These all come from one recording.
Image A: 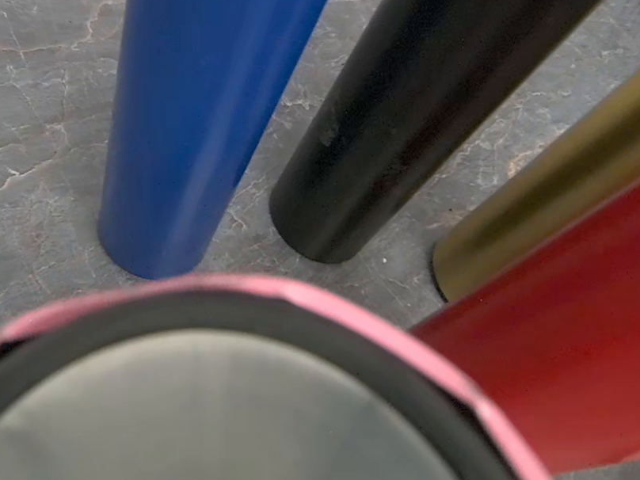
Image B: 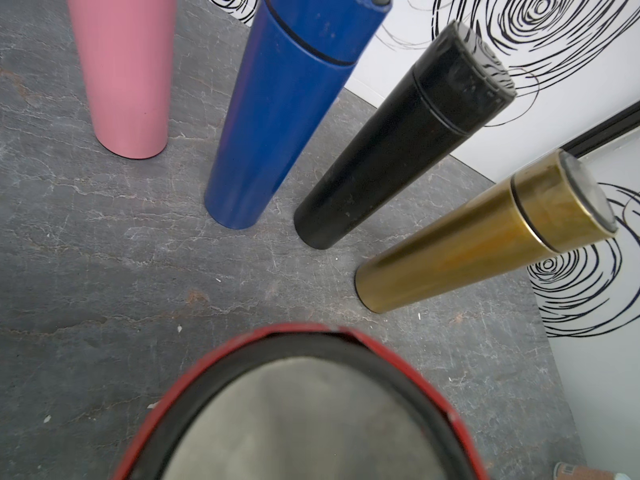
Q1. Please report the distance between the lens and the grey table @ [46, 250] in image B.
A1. Approximately 19.7 cm.

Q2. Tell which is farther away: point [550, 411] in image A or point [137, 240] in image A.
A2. Point [137, 240] in image A.

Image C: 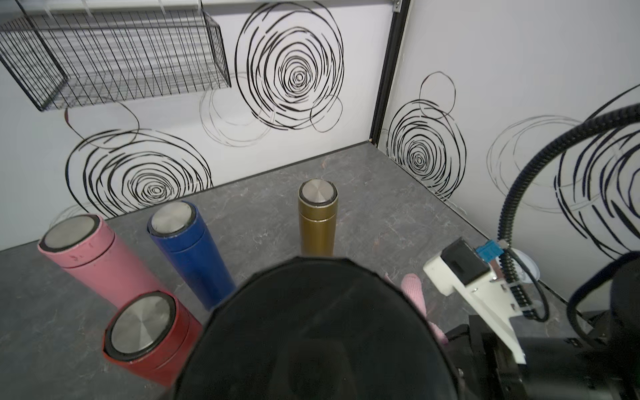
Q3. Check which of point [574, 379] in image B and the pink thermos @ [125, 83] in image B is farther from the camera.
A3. Point [574, 379] in image B.

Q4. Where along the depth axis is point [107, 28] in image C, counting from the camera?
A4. Approximately 39.5 cm.

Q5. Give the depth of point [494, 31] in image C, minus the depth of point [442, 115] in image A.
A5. 24.9 cm.

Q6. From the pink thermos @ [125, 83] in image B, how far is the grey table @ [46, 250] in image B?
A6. Approximately 13.6 cm.

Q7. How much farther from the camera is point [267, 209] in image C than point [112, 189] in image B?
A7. 37.8 cm.

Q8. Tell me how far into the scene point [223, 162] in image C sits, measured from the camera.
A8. Approximately 68.6 cm.

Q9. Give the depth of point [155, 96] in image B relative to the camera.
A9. Approximately 21.4 cm.

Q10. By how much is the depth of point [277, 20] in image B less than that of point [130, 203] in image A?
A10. 9.4 cm.

